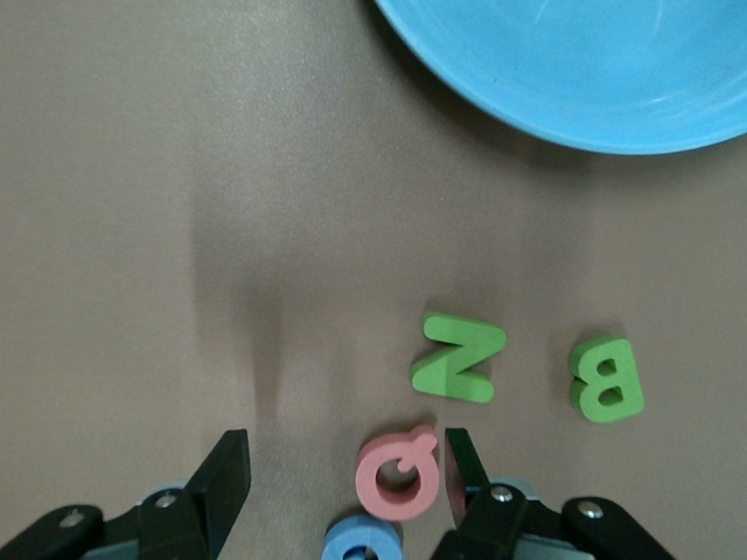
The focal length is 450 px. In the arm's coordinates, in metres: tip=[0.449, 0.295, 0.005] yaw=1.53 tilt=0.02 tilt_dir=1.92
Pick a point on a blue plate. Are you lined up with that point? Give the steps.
Blue plate: at (615, 76)
Going straight down, the gripper lands at: (347, 428)
Error right in the picture ≈ 0.099 m
Error up in the picture ≈ 0.132 m
Picture right, in the arm's axes = (cos(yaw), sin(yaw)) = (cos(1.53), sin(1.53)) = (0.041, 0.999)
Picture up, in the arm's axes = (-sin(yaw), cos(yaw)) = (-0.999, 0.041)
Move = error right · picture right + error up · picture up = 0.099 · (0.041, 0.999) + 0.132 · (-0.999, 0.041) = (-0.128, 0.104) m
New position = tip + move = (0.449, 0.295) + (-0.128, 0.104) = (0.321, 0.399) m
Distance to move = √((-0.128)² + 0.104²) = 0.165 m
Lined up (within 0.02 m)? 0.165 ≥ 0.02, so no
